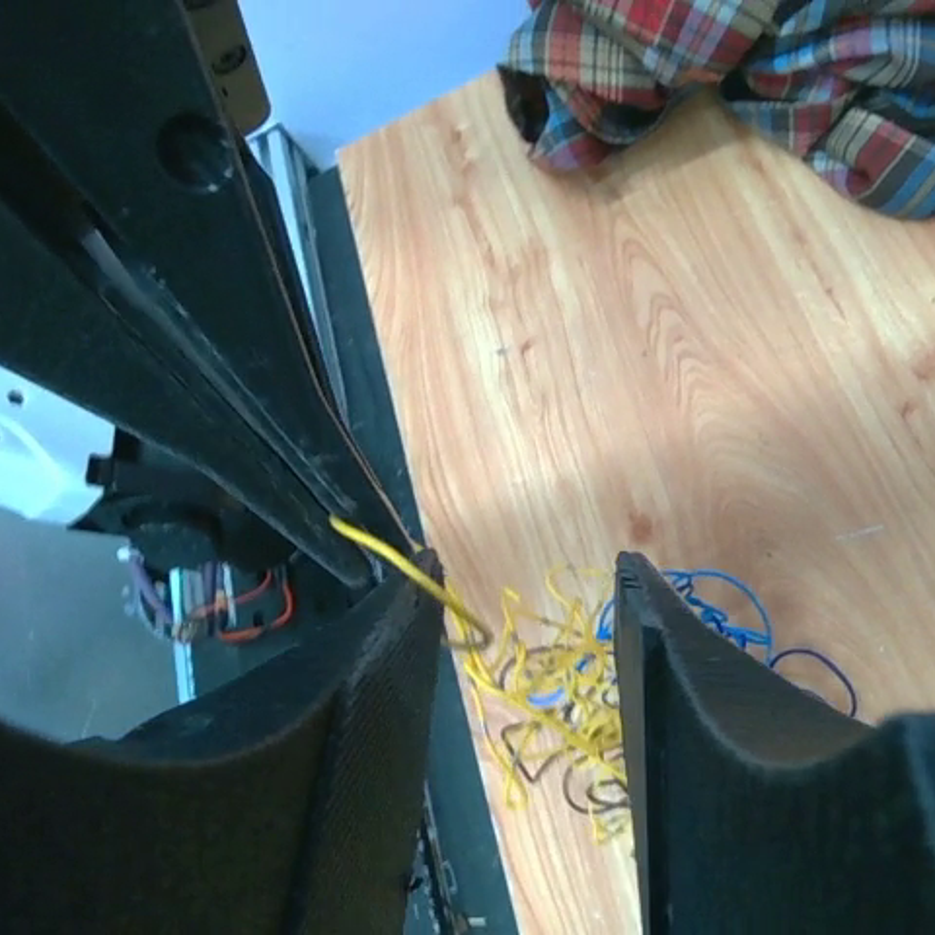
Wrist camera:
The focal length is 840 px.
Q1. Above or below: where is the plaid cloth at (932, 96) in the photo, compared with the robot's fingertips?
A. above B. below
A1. A.

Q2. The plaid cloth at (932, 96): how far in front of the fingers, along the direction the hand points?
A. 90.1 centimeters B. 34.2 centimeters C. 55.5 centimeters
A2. B.

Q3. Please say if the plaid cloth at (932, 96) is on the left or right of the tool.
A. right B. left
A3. A.

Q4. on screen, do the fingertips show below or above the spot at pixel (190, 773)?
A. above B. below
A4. A.

